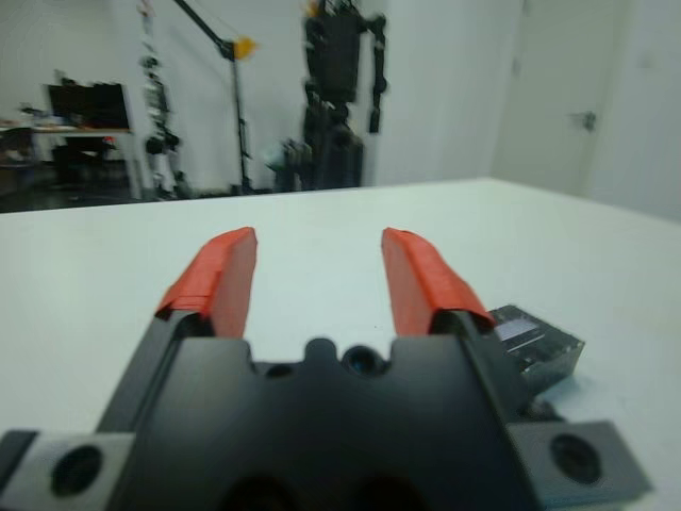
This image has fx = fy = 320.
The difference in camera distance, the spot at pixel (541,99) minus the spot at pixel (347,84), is 74.1 cm.
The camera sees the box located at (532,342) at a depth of 20.2 cm.
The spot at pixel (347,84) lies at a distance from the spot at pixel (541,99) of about 143.3 cm.
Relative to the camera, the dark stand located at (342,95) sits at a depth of 109.1 cm.
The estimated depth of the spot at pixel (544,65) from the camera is 176.9 cm.
